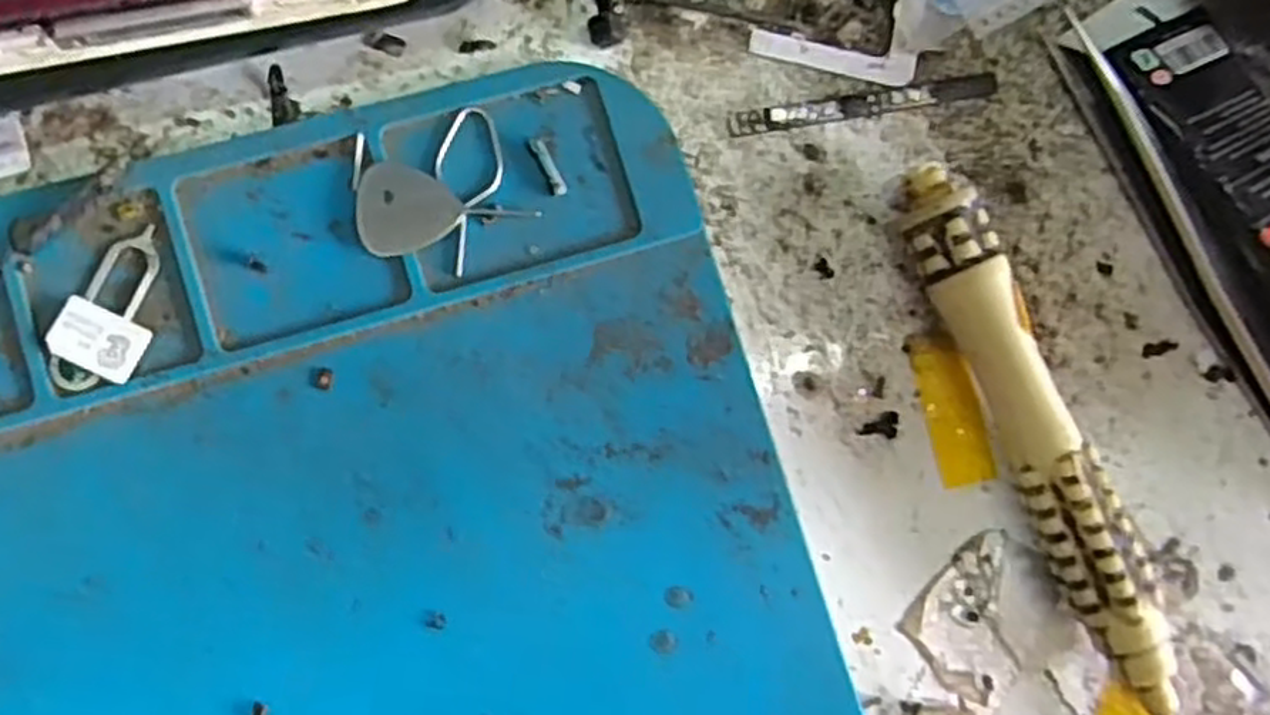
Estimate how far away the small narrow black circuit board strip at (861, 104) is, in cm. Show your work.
Edge pixels: (725, 126), (997, 83)
True span ≈ 4.6 cm
Span in the image = √((997 − 725)² + (126 − 83)²) = 275 px
Focal length ≈ 960 px
Depth = focal length × true span / span in the image = 960 × 4.6 / 275 = 16.1 cm
